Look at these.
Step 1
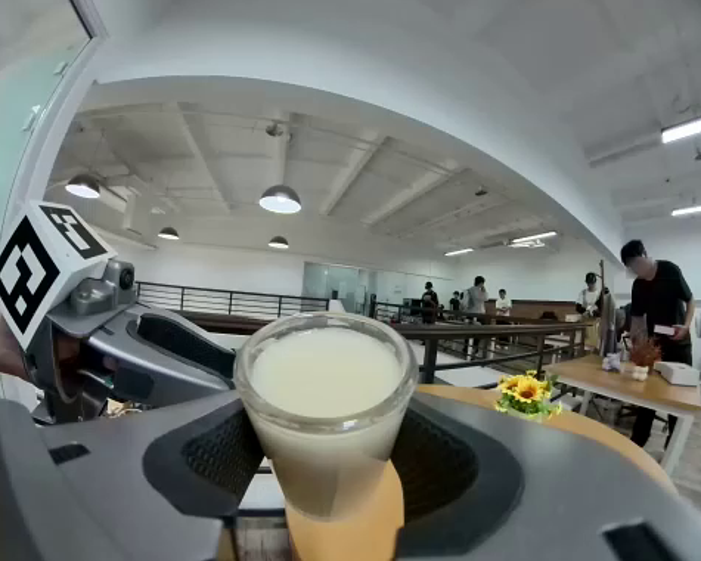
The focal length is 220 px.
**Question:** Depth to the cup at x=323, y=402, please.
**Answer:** 6 centimeters

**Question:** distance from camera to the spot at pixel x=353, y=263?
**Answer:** 659 centimeters

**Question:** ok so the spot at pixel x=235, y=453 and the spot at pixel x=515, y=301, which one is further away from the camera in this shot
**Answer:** The spot at pixel x=515, y=301

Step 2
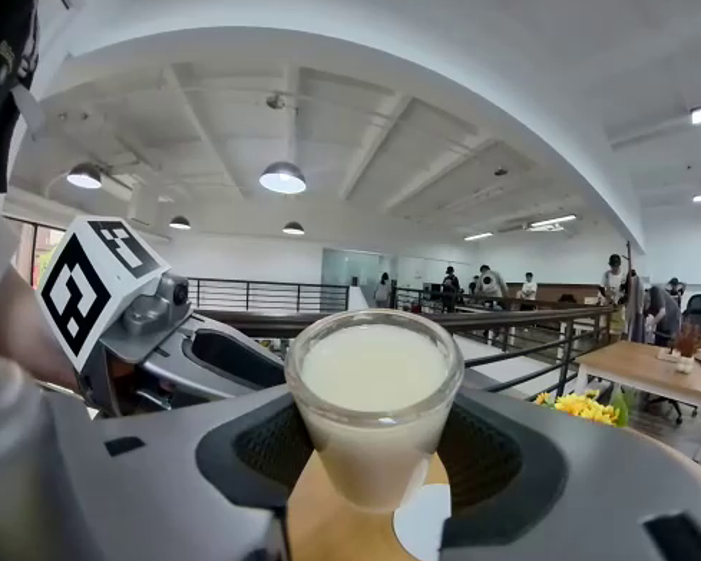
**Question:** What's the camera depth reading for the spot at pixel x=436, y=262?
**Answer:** 642 centimeters

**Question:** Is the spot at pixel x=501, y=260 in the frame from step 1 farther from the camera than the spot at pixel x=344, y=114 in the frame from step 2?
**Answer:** Yes

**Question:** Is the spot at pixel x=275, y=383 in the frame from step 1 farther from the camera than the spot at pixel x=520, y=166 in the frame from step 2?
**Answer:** No

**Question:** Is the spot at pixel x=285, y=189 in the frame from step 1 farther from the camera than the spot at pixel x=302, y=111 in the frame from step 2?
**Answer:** No

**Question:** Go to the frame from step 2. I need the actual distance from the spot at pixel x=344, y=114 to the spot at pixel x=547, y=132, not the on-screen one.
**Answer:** 285 centimeters

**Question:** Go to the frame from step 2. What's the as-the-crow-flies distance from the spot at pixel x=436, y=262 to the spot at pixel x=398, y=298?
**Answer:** 173 centimeters

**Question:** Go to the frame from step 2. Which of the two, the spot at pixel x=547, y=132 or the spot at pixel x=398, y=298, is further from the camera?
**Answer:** The spot at pixel x=398, y=298

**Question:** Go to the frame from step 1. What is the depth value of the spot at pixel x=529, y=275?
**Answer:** 508 centimeters

